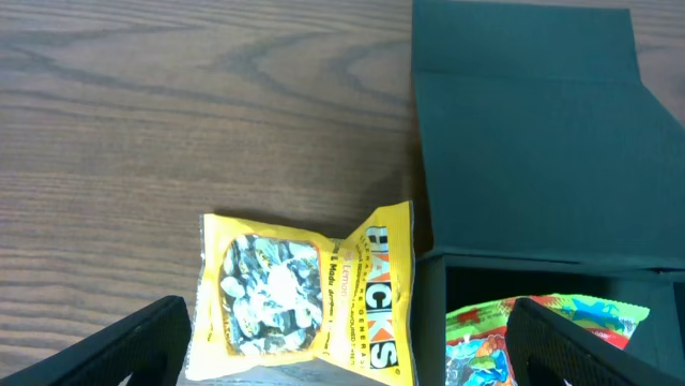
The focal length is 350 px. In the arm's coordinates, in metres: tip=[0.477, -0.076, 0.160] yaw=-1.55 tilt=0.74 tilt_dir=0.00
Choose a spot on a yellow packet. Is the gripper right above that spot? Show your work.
Yellow packet: pixel (305, 294)
Going straight down, the gripper lands at: (340, 303)
Offset right in the picture ~ -0.023 m
Offset up in the picture ~ 0.005 m
Picture right, in the arm's axes = (cos(yaw), sin(yaw)) = (cos(-1.55), sin(-1.55)) = (0.021, -1.000)
Picture up, in the arm's axes = (-sin(yaw), cos(yaw)) = (1.000, 0.021)
Move = offset right * picture right + offset up * picture up = -0.023 * (0.021, -1.000) + 0.005 * (1.000, 0.021) = (0.005, 0.023) m
Goal = tip + move = (0.477, -0.076) + (0.005, 0.023) = (0.482, -0.053) m
Length of the move = sqrt(0.005**2 + 0.023**2) = 0.024 m
Lined up (within 0.02 m)? 0.024 >= 0.02, so no
